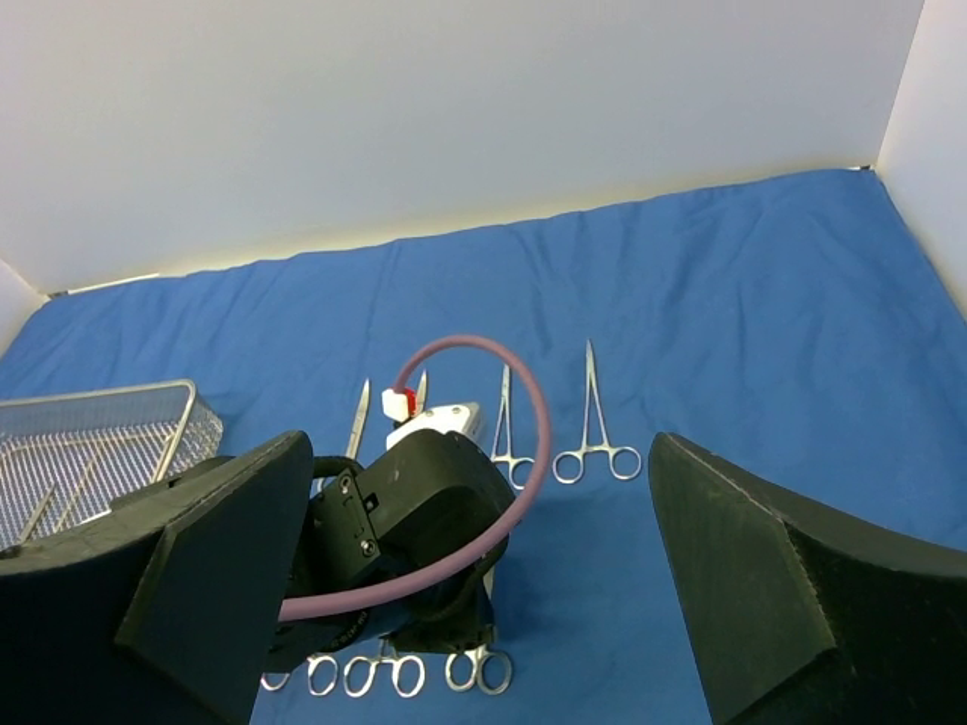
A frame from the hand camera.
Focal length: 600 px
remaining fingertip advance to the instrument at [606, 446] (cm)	20.0
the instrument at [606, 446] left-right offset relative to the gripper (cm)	11.4 to the right
